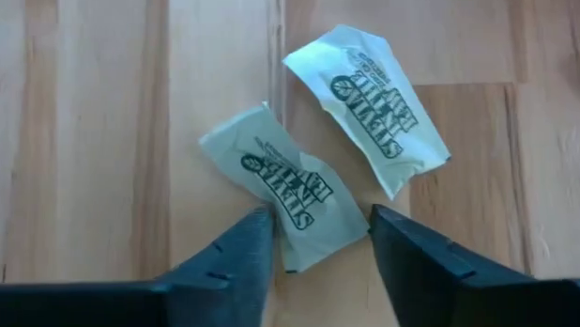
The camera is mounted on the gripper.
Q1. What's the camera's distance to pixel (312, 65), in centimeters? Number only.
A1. 10.1

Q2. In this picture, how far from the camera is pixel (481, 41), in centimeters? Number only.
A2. 10.6

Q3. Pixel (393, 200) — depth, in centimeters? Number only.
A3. 10.6

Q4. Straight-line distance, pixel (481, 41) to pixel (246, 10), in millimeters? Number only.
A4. 85

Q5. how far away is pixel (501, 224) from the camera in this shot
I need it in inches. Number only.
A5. 4.1

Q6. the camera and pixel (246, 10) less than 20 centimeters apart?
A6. yes

